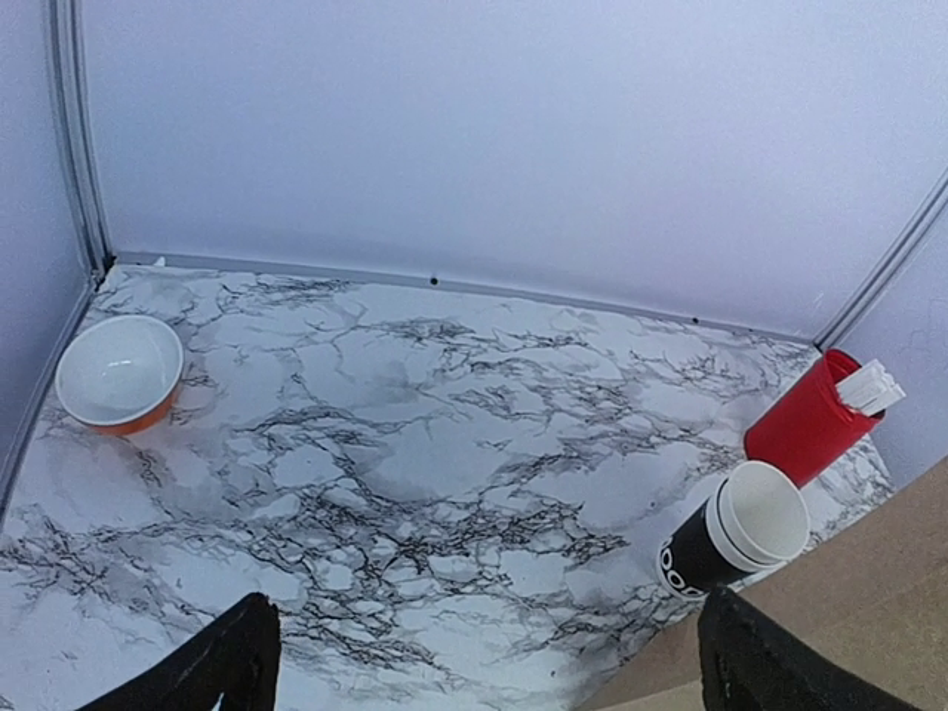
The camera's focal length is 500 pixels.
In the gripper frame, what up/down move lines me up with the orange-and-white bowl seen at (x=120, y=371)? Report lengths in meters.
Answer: down: 0.069
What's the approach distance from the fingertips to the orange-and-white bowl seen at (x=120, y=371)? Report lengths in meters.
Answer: 0.266
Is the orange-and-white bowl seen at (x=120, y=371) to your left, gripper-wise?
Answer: yes
